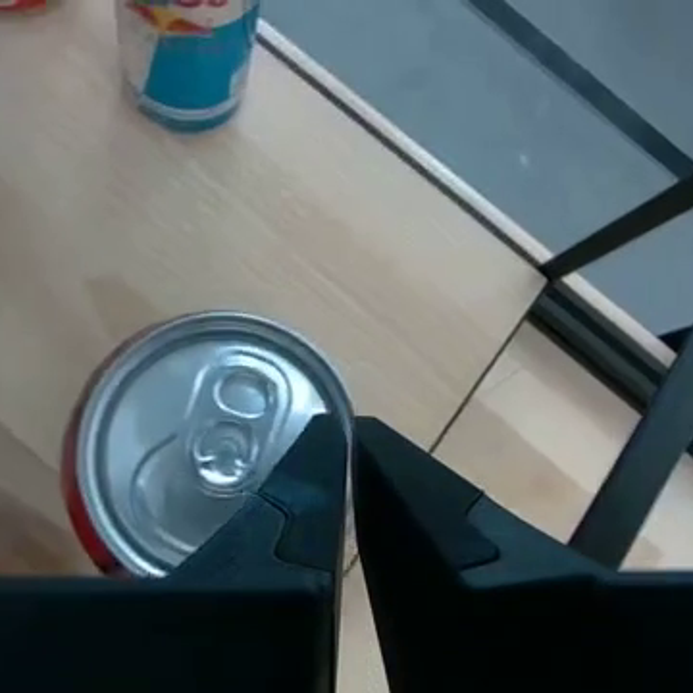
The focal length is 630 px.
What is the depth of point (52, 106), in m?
0.26
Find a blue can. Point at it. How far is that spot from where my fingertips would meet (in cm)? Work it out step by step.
Where the fingertips would meet: at (361, 448), depth: about 10.9 cm
Blue can: at (181, 37), depth: about 21.2 cm
Forward = object depth - fingertip depth = 21.2 - 10.9 = 10.3 cm
Right of the fingertips: about -5.1 cm
Down from the fingertips: about -12.2 cm
Straight-line distance = sqrt(forward^2 + right^2 + down^2) = sqrt(10.3^2 + (-5.1)^2 + (-12.2)^2) = 16.8 cm
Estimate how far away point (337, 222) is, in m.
0.27
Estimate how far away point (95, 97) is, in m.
0.27
